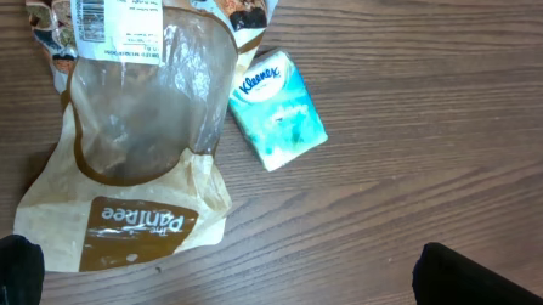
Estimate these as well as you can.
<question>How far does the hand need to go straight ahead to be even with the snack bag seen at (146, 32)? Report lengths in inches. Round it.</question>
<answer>Estimated 6 in.</answer>
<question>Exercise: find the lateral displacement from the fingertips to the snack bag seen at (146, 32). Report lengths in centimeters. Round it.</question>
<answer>4 cm left, more or less.</answer>
